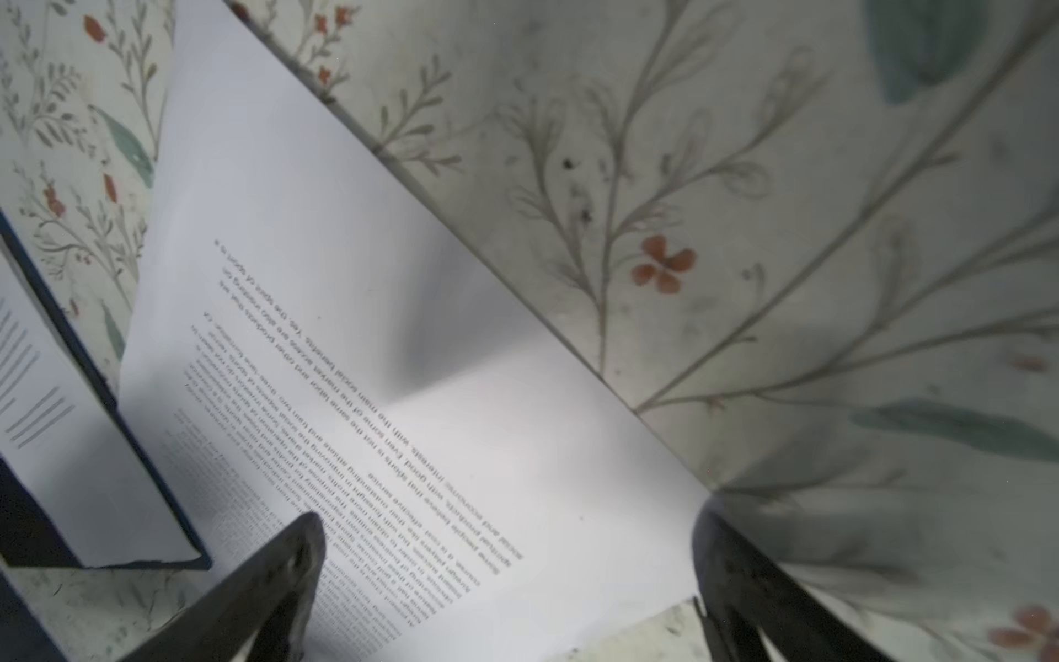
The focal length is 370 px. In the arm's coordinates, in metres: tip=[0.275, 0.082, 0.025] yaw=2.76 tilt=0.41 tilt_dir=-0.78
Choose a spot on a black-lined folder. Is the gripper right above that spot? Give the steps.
Black-lined folder: pixel (90, 511)
Going straight down, the gripper lands at: (530, 483)
Offset right in the image ≈ -0.327 m
Offset up in the image ≈ -0.123 m
Image right, in the arm's axes = (cos(yaw), sin(yaw)) = (cos(2.76), sin(2.76)) = (-0.928, 0.372)
Image up, in the arm's axes = (-sin(yaw), cos(yaw)) = (-0.372, -0.928)
Move = offset right × image right + offset up × image up = -0.327 × (-0.928, 0.372) + (-0.123) × (-0.372, -0.928) = (0.349, -0.007) m
New position = tip + move = (0.275, 0.082) + (0.349, -0.007) = (0.624, 0.075) m
Length of the move = √(0.349² + (-0.007)²) = 0.349 m
Lined up (within 0.02 m)? 0.349 ≥ 0.02, so no
